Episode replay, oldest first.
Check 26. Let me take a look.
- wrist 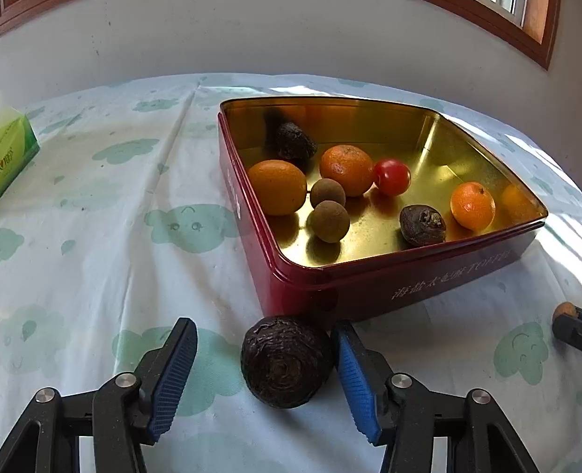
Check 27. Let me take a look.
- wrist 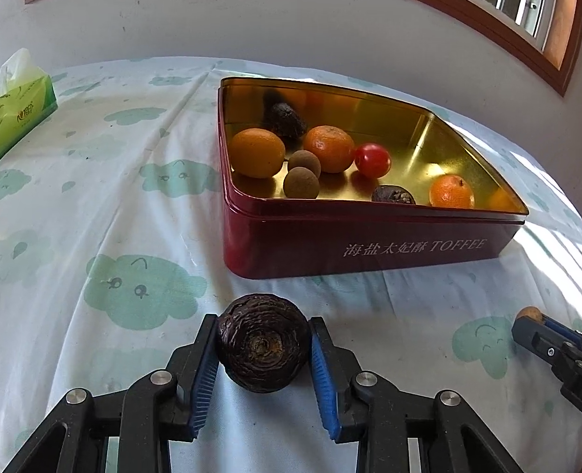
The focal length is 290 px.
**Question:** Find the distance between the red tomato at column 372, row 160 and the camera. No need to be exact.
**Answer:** 218 mm

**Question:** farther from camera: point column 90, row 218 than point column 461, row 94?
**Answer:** No

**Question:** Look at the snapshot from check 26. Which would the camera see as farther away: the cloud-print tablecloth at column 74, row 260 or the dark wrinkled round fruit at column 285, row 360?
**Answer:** The cloud-print tablecloth

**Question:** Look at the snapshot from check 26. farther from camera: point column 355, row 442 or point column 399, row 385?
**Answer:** Point column 355, row 442

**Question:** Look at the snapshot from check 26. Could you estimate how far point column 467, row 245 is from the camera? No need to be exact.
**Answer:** 125 mm

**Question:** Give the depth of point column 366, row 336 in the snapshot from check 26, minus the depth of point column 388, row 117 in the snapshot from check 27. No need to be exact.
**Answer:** -146 mm

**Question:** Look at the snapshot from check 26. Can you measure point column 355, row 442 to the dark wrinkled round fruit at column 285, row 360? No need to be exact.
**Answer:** 54 mm

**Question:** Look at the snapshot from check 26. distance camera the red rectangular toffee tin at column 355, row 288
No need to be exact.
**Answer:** 110 mm

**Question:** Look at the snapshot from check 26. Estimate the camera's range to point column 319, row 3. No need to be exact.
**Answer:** 444 mm

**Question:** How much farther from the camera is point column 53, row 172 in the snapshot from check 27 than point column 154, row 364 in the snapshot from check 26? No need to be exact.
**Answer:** 96 mm

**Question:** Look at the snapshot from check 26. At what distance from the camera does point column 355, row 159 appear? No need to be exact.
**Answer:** 195 mm

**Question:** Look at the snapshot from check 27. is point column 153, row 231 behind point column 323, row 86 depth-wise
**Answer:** No

